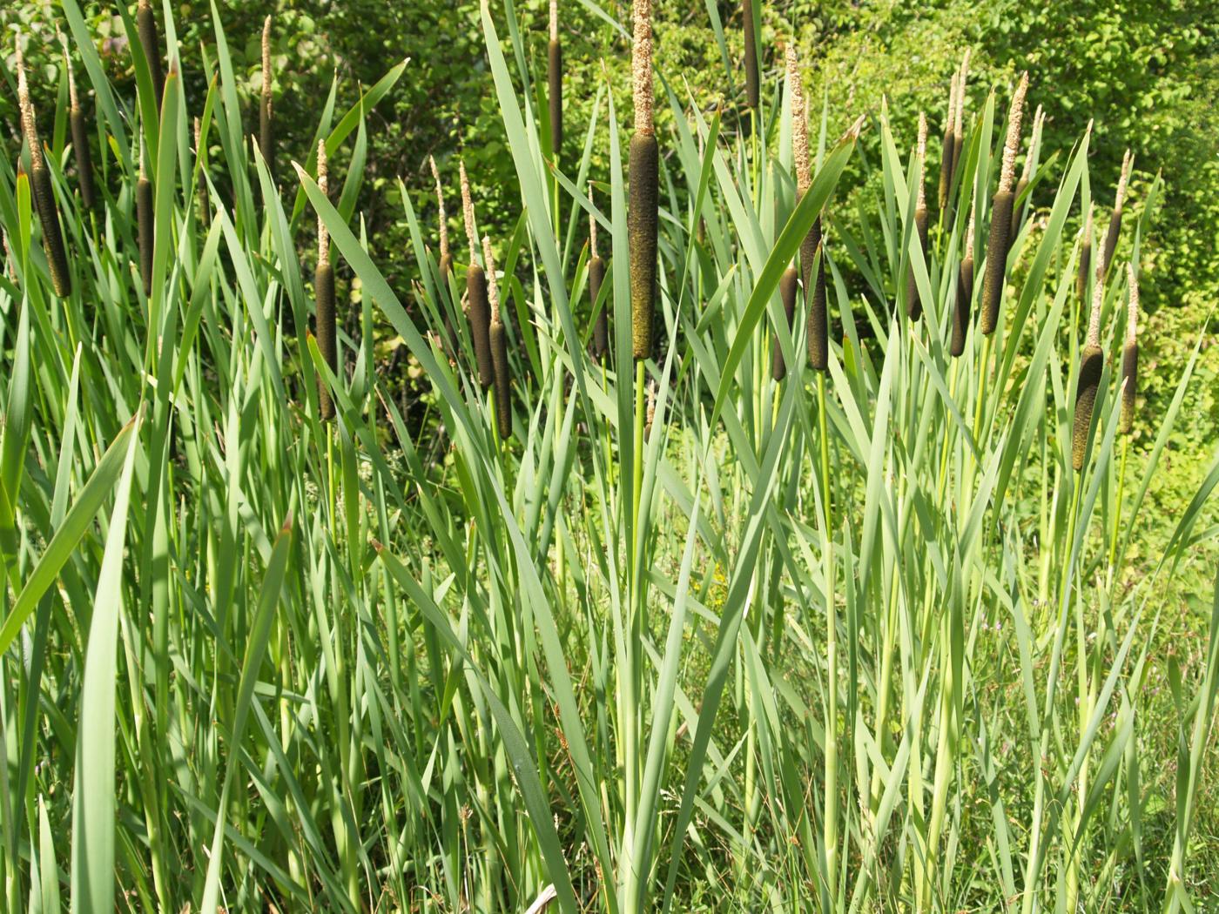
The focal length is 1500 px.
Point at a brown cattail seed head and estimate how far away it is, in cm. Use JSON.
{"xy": [1088, 379], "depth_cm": 163.3}
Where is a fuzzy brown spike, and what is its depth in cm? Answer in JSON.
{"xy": [1130, 356], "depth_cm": 189.0}
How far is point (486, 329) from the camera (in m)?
1.638
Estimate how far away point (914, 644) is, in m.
1.673
